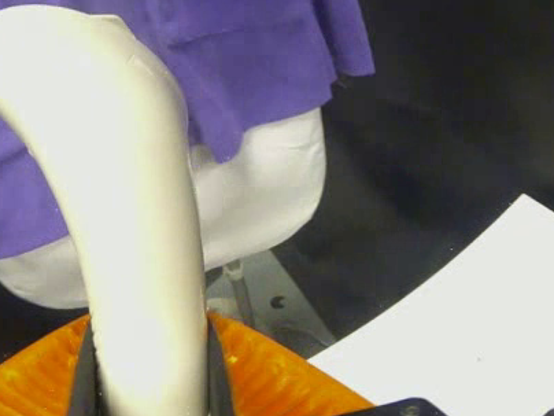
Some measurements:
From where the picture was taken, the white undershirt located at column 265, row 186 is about 15.1 in away.
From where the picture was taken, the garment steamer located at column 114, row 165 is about 4.2 in away.
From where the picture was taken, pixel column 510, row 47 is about 23.4 in away.
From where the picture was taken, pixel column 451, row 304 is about 22.4 in away.
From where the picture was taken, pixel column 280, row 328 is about 51.5 in away.
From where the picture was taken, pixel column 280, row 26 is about 12.4 in away.
